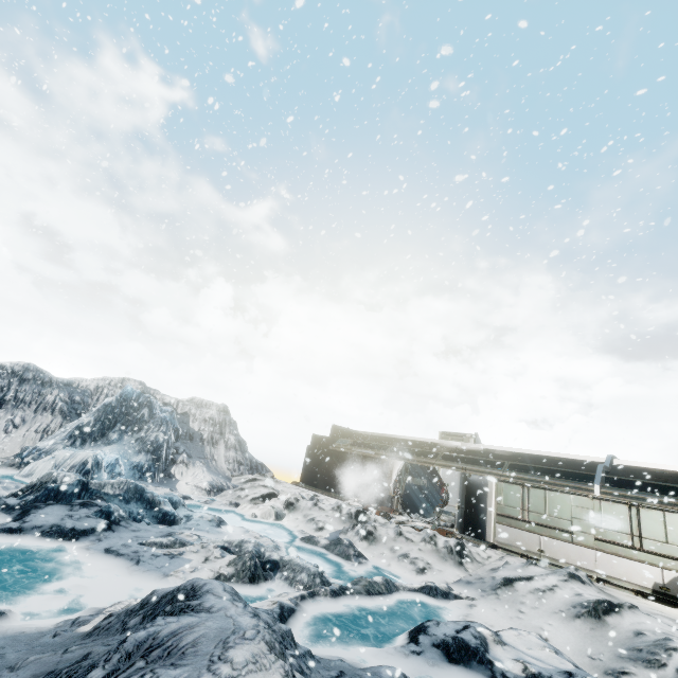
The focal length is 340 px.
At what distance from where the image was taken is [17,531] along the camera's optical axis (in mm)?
8500

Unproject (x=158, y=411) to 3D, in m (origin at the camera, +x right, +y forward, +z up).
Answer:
(-12.72, 23.88, -5.11)

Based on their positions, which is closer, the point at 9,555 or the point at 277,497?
the point at 9,555

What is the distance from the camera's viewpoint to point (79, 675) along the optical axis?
300 centimetres

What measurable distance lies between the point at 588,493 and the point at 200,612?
49.9 feet

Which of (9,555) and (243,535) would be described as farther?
(243,535)

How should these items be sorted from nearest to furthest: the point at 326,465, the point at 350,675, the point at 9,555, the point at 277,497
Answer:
the point at 350,675
the point at 9,555
the point at 277,497
the point at 326,465

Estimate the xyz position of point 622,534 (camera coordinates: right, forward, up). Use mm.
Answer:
(10097, 12078, -6964)

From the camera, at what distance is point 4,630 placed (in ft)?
16.5

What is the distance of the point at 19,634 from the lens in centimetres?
497

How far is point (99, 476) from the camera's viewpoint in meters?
15.5

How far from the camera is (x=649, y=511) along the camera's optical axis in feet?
38.7

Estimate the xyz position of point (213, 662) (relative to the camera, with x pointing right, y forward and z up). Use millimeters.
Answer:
(-1107, 2990, -2855)

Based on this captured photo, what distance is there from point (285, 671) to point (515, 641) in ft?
25.7

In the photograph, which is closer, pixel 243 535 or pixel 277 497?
pixel 243 535

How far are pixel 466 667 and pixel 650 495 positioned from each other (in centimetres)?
1070

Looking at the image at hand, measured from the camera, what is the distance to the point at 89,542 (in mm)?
8852

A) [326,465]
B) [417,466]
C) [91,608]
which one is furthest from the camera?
[417,466]

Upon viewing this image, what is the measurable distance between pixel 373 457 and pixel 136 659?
19050 mm

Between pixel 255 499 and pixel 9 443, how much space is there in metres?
13.5

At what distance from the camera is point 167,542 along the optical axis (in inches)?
368

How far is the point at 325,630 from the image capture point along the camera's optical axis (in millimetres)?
7398

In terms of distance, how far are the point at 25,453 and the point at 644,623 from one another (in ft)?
79.9
